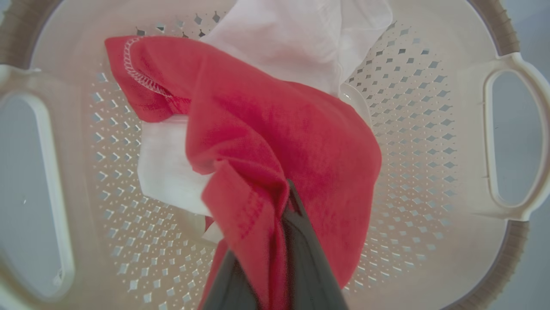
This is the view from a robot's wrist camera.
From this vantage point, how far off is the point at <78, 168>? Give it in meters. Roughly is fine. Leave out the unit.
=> 0.16
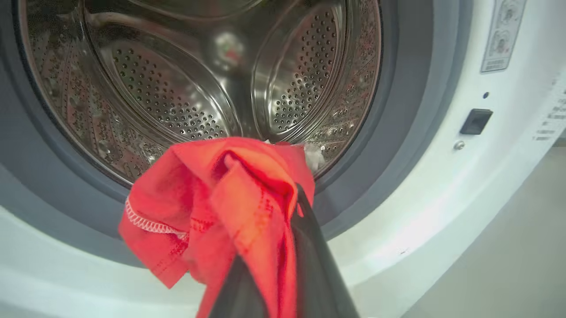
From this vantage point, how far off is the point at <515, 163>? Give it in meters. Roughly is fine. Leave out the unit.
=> 0.18
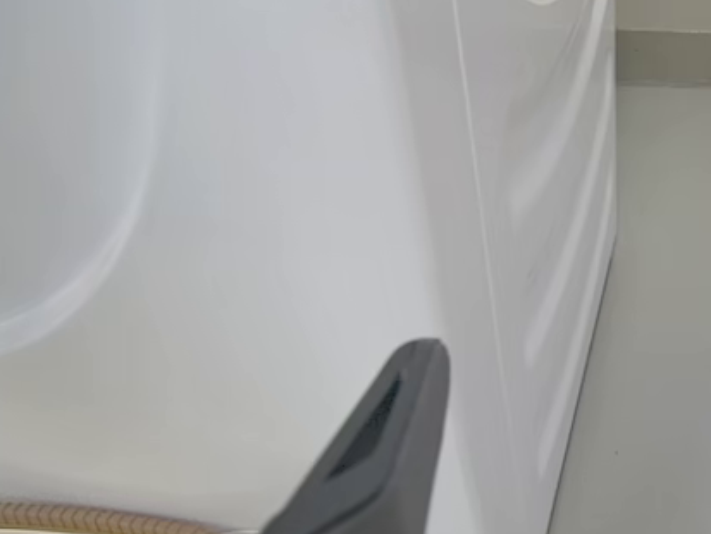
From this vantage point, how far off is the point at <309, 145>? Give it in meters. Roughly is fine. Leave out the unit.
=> 0.27
